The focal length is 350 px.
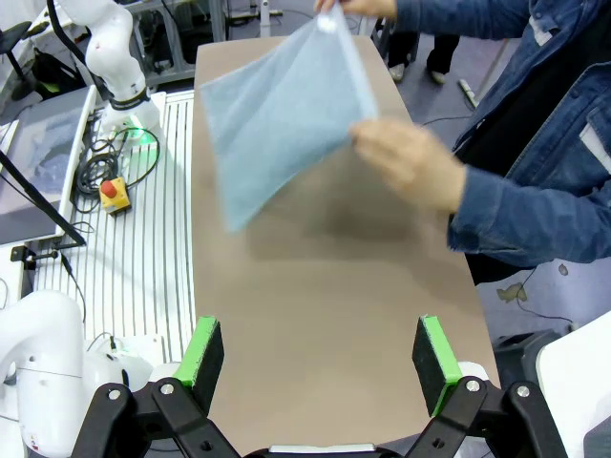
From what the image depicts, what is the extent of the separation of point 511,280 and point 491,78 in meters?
1.42

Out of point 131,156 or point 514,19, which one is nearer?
point 514,19

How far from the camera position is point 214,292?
2.198 ft

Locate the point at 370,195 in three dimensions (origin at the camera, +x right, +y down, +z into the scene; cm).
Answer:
(14.8, -9.9, 79.1)

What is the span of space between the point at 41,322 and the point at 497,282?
1.93 meters

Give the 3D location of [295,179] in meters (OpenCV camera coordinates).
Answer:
(-0.026, -0.134, 0.795)

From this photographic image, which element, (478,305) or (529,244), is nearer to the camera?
(529,244)

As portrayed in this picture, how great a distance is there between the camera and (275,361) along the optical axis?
622 millimetres

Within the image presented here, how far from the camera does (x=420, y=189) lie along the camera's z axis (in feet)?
1.45

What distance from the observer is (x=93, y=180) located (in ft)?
3.02

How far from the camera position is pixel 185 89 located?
6.888 ft

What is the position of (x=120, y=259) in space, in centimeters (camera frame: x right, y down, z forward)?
(-49.5, 5.6, 83.0)

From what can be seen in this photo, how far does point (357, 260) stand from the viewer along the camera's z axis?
720 mm

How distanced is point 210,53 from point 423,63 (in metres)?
2.10

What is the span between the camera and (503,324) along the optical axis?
158.4 centimetres

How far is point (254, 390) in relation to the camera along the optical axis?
1.952 feet

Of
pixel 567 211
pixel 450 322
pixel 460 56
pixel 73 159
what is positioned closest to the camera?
pixel 567 211

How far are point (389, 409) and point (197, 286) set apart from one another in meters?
0.45

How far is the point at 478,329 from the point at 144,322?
775mm

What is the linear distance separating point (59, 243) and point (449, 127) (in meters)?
2.28

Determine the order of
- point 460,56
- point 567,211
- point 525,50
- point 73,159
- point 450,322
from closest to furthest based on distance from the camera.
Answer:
point 567,211 < point 525,50 < point 450,322 < point 73,159 < point 460,56

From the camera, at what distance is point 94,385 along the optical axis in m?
0.45

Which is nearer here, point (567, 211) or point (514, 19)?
point (567, 211)
